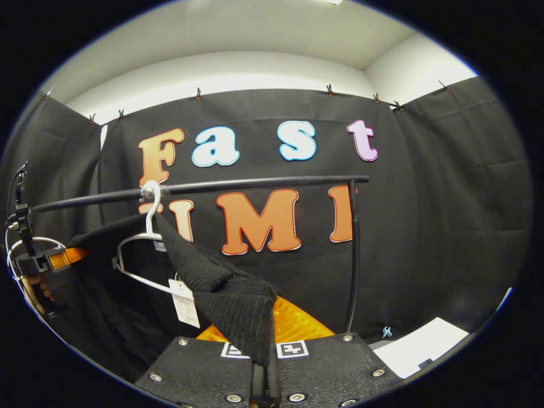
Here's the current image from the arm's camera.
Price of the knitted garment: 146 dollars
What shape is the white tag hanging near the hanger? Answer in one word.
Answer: Rectangular
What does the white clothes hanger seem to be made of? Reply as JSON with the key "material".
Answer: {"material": "plastic"}
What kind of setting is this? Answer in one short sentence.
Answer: It is an indoor space enclosed by black curtains with big colorful letters on them.
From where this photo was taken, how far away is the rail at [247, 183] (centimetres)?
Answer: 31.9 cm.
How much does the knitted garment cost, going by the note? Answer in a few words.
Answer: 146 dollars
